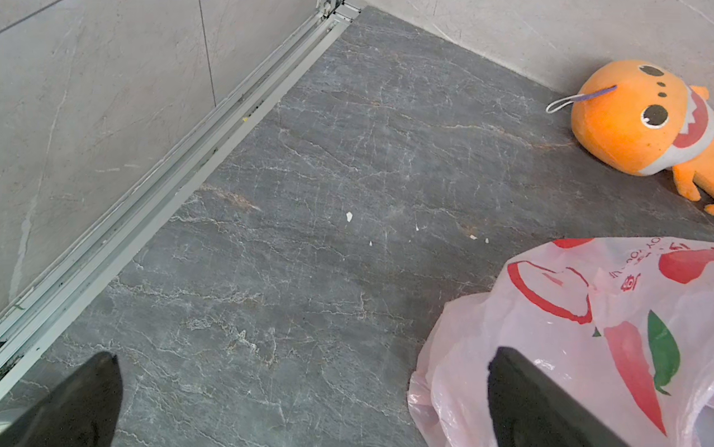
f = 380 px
farther of point <257, 104> and point <66, 297> = point <257, 104>
farther of point <475, 207> and point <541, 8> = point <541, 8>
farther of point <402, 290> and point <295, 383> = point <402, 290>
distance from camera to point <103, 159> (cm) = 35.0
point <402, 290> to point <541, 8> straight line (cm) = 40.6
estimated 3D distance, point <103, 159> to point <66, 297> (cm) = 12.8
